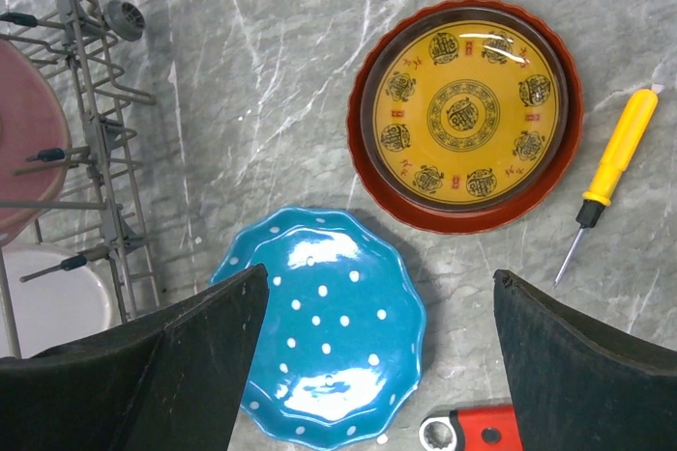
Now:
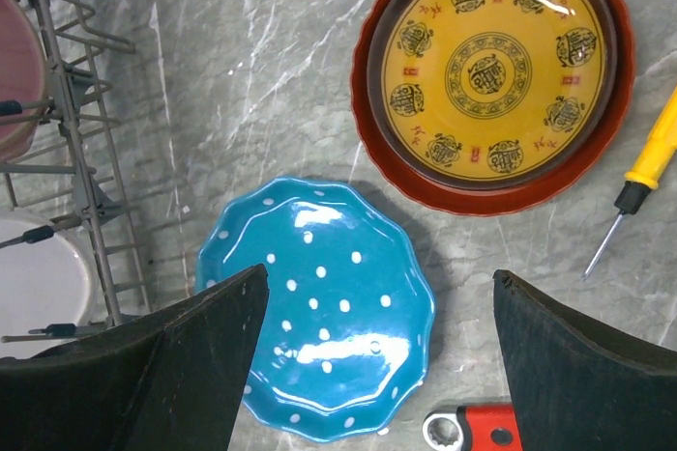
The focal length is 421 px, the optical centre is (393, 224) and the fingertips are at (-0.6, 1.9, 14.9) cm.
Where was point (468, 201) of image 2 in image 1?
[451, 222]
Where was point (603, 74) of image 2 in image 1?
[558, 112]
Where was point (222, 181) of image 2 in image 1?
[232, 213]
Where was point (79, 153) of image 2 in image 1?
[110, 190]
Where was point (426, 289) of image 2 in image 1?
[418, 302]
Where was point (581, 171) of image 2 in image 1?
[545, 192]
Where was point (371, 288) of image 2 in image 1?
[369, 303]
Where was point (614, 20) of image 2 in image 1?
[563, 68]
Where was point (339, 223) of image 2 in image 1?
[339, 246]
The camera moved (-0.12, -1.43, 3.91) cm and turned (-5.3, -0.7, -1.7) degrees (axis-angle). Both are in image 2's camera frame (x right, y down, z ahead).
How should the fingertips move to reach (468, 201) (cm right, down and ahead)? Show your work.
Match in image 1: (451, 222)
Lens distortion: small
Corrected for the turn = (451, 222) rotated by (5.3, 0.7, 1.7) degrees = (457, 185)
Shift in y = 185 - 201 = -16 px
Pixels from centre = 185 - 224 = -39 px
Depth = (focal length × move down - pixels from centre × move ahead) / shift = (421 × (-1.43) - (-39) × 3.91) / (-16) = (-602.03 - (-152.49)) / (-16) = -449.54 / (-16) = 28.1 cm
Right of the camera = (x - centre x) × depth / focal length = (468 - 393) × 28.1 / 421 = 5.0 cm
Down from the camera = (y - centre y) × depth / focal length = (201 - 224) × 28.1 / 421 = -1.5 cm
Offset = (right, down, depth) - fingertips = (5.0, -1.5, 28.1) - (-0.6, 1.9, 14.9) = (5.6, -3.4, 13.2) cm
Between the fingers? no
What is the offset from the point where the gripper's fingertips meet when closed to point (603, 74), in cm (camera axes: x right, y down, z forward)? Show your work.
Match in image 1: (558, 112)
Lens distortion: small
Corrected for the turn = (558, 112) rotated by (5.3, 0.7, 1.7) degrees = (573, 74)
Shift in x = 573 - 603 = -30 px
Pixels from centre = 573 - 393 = 180 px
Depth = (focal length × move right - pixels from centre × move ahead) / shift = (421 × (-0.12) - 180 × 3.91) / (-30) = (-50.52 - 703.8) / (-30) = -754.32 / (-30) = 25.1 cm
Right of the camera ≈ 12.7 cm
Down from the camera ≈ -9.0 cm
Offset = (right, down, depth) - fingertips = (12.7, -9.0, 25.1) - (-0.6, 1.9, 14.9) = (13.3, -10.9, 10.2) cm
Between the fingers? no
